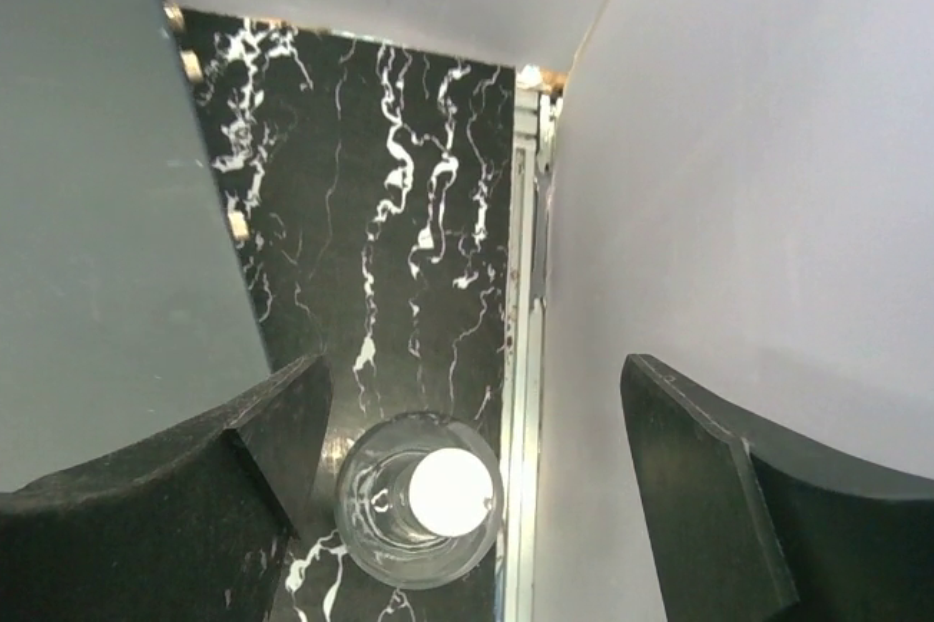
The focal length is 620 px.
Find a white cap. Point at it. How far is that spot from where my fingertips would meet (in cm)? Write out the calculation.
Where the fingertips would meet: pixel (476, 364), depth ~ 14.9 cm
White cap: pixel (450, 492), depth ~ 23.4 cm
Forward = object depth - fingertip depth = 23.4 - 14.9 = 8.5 cm
Right of the fingertips ~ -1.1 cm
Down from the fingertips ~ 5.9 cm
Total distance = sqrt(forward**2 + right**2 + down**2) = sqrt(8.5**2 + (-1.1)**2 + 5.9**2) = 10.4 cm
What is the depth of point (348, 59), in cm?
57.4
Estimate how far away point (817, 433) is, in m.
0.22
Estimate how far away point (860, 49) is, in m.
0.23
